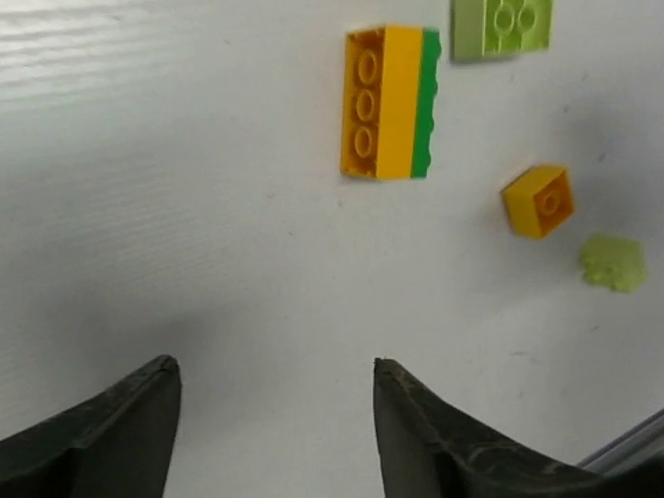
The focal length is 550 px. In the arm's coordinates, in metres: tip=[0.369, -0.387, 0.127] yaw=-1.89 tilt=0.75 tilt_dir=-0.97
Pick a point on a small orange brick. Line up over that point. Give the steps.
Small orange brick: at (539, 200)
Spot straight below the gripper: (160, 278)
Error right in the picture ~ 0.218 m
Error up in the picture ~ 0.026 m
Picture right, in the arm's axes = (cos(yaw), sin(yaw)) = (cos(-1.89), sin(-1.89)) = (-0.314, -0.949)
Picture up, in the arm's axes = (-sin(yaw), cos(yaw)) = (0.949, -0.314)
Move = error right * picture right + error up * picture up = 0.218 * (-0.314, -0.949) + 0.026 * (0.949, -0.314) = (-0.044, -0.215) m
New position = tip + move = (0.369, -0.387) + (-0.044, -0.215) = (0.325, -0.602) m
Length of the move = sqrt((-0.044)**2 + (-0.215)**2) = 0.219 m
Lined up before the move (within 0.02 m)? 0.219 >= 0.02, so no
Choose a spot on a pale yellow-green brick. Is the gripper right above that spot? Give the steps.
Pale yellow-green brick: at (502, 21)
Spot straight below the gripper: (160, 278)
Error right in the picture ~ 0.170 m
Error up in the picture ~ 0.115 m
Picture right, in the arm's axes = (cos(yaw), sin(yaw)) = (cos(-1.89), sin(-1.89)) = (-0.314, -0.949)
Picture up, in the arm's axes = (-sin(yaw), cos(yaw)) = (0.949, -0.314)
Move = error right * picture right + error up * picture up = 0.170 * (-0.314, -0.949) + 0.115 * (0.949, -0.314) = (0.056, -0.197) m
New position = tip + move = (0.369, -0.387) + (0.056, -0.197) = (0.425, -0.584) m
Length of the move = sqrt(0.056**2 + (-0.197)**2) = 0.205 m
Lined up (within 0.02 m)? 0.205 >= 0.02, so no
